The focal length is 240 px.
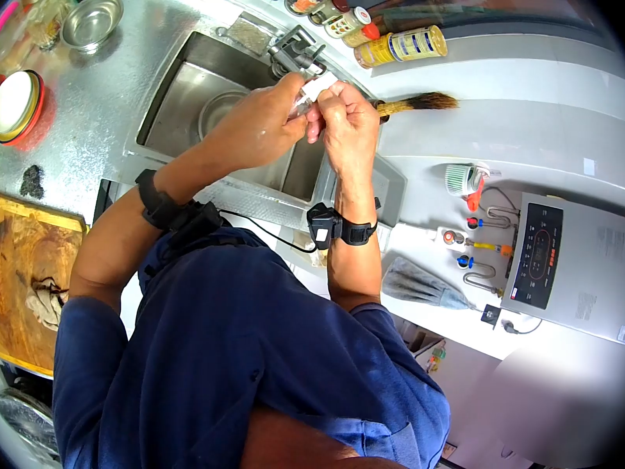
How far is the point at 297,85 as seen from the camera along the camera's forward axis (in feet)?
0.720

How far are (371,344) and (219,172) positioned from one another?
239mm

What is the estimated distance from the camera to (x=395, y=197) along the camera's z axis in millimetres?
977

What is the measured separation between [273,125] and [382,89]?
0.779 meters

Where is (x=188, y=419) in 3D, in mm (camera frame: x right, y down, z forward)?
(-89, 140, 121)

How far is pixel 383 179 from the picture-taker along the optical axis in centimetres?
98.4

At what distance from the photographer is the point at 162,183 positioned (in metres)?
0.190

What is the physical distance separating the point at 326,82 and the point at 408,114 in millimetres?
657

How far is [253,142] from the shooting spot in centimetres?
20.7

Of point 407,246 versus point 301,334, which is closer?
point 301,334

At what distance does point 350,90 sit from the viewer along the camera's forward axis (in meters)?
0.236

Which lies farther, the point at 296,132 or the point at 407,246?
the point at 407,246

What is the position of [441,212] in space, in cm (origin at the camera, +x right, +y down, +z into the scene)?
(52.4, -8.5, 87.0)

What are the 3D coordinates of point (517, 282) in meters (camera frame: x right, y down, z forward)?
(0.591, 0.138, 0.489)

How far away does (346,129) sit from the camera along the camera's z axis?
0.237m

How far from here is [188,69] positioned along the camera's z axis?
0.556 metres

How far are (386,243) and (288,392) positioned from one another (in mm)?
930

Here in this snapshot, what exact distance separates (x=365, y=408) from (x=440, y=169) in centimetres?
91.5

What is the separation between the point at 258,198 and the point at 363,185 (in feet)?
1.367

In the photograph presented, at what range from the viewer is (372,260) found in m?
0.362
